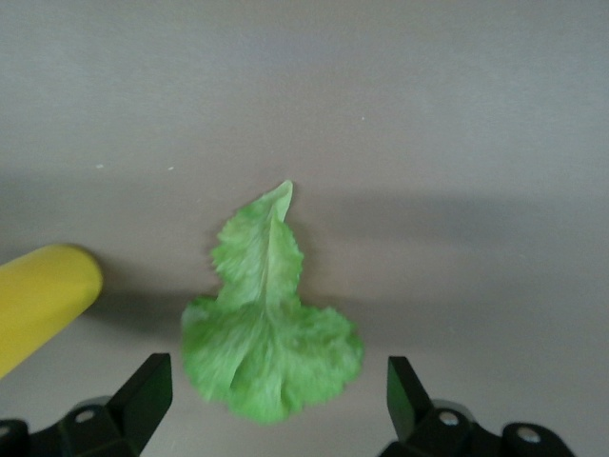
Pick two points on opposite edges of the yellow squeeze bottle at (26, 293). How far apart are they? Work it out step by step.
True span ~ 4.4 cm
Opposite edges: (4, 265), (58, 331)
Apparent span = sqrt((58 - 4)**2 + (331 - 265)**2) = 85 px
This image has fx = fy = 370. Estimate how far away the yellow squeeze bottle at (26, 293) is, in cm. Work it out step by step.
Depth = focal length * true span / apparent span = 370 * 4.4 / 85 = 19.2 cm
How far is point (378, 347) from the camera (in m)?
0.267
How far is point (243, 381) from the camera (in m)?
0.256
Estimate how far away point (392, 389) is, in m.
0.140
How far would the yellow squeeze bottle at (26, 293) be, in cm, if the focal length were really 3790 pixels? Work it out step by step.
Depth = focal length * true span / apparent span = 3790 * 4.4 / 85 = 196.2 cm
